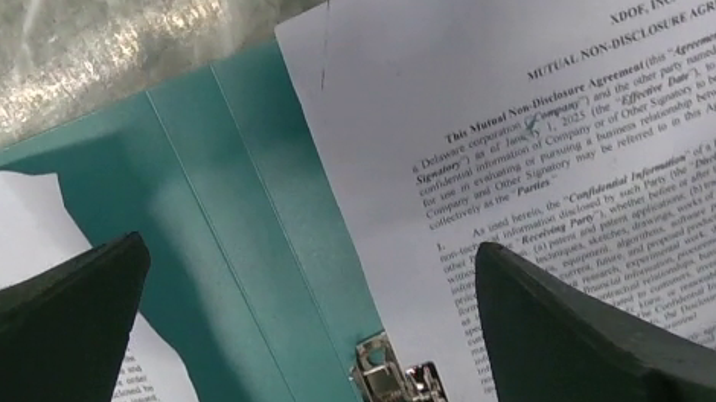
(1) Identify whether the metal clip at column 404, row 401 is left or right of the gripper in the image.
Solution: right
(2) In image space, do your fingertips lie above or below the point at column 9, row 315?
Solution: above
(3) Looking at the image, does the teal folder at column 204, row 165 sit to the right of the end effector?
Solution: no
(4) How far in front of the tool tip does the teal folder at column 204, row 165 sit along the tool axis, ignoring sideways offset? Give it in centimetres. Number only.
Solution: 3.9
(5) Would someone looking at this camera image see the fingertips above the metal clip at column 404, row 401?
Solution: yes
